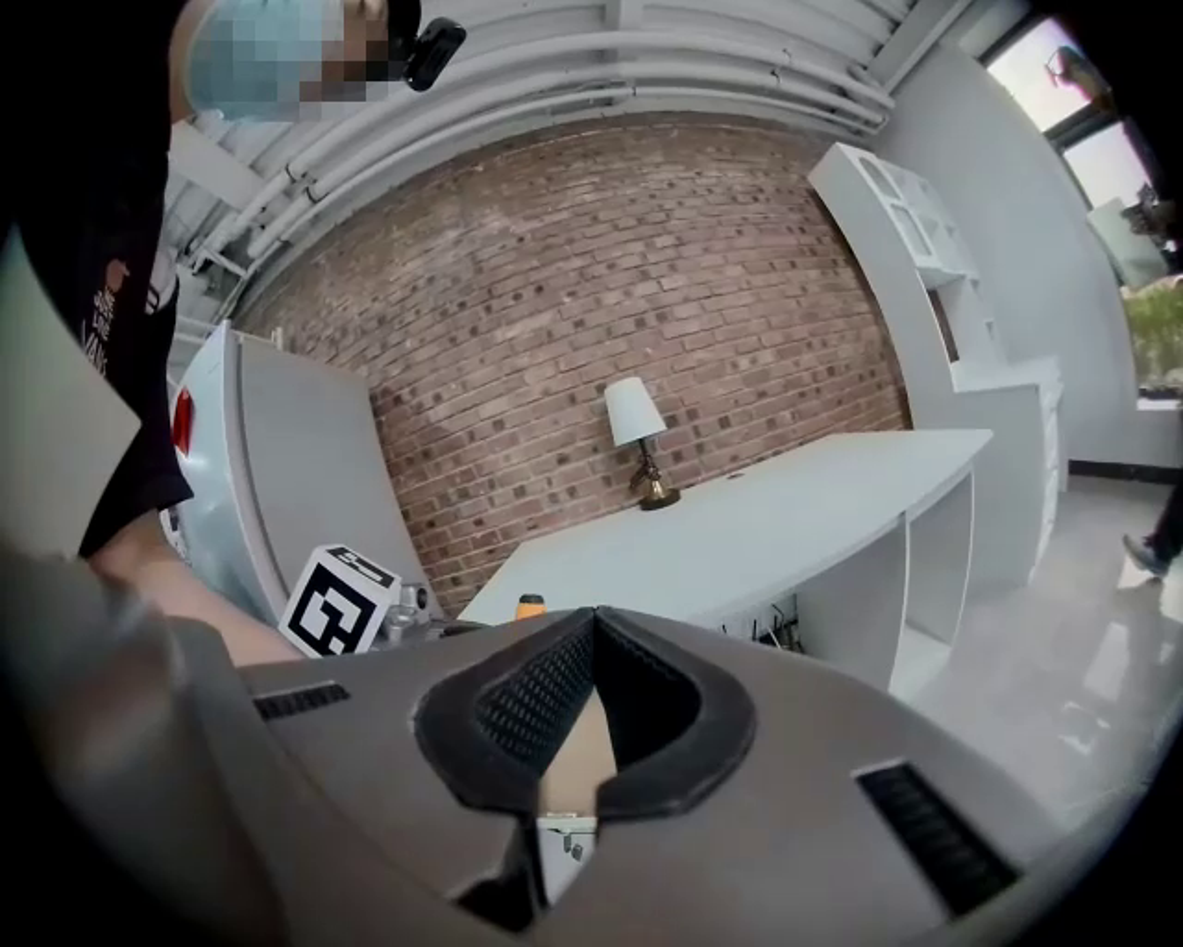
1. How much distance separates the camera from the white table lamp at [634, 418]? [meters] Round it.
~0.78 m.
